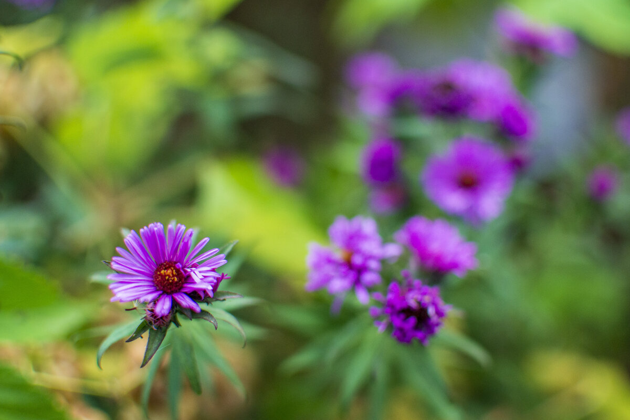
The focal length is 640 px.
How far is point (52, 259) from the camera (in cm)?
29.7
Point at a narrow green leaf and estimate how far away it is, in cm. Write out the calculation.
Location: (358, 371)
Opposite edges: (343, 403), (371, 340)
Apparent size = sqrt((371 - 343)**2 + (403 - 340)**2) = 69 px
True size ~ 2.4 cm
Distance = focal length * true size / apparent size = 640 * 2.4 / 69 = 22.3 cm
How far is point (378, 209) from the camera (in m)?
0.28
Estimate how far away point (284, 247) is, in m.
0.32
